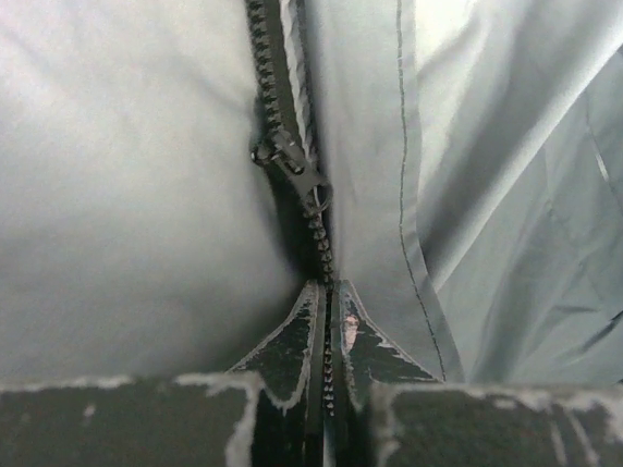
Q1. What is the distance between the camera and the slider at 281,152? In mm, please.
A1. Approximately 121 millimetres

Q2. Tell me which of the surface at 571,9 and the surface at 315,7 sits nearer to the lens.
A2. The surface at 315,7

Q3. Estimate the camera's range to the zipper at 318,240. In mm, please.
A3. Approximately 135 millimetres

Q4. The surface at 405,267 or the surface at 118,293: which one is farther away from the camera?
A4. The surface at 405,267

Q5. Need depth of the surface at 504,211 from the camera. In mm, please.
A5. Approximately 197 millimetres

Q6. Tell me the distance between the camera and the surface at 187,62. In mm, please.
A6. Approximately 109 millimetres

